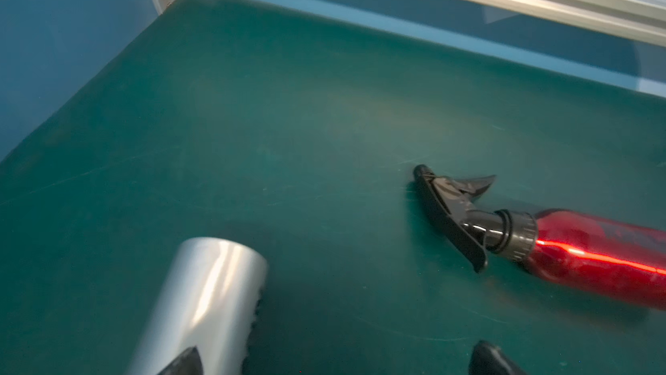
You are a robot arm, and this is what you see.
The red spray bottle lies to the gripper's right.
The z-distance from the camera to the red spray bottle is 15.7 cm.
